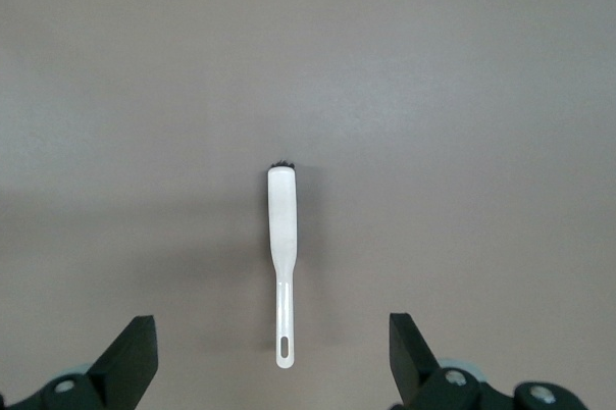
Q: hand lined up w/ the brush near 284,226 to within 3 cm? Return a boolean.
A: false
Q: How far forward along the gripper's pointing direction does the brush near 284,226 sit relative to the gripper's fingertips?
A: approximately 15.3 in
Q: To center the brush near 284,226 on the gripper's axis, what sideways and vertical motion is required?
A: 0.3 in left, 2.2 in down
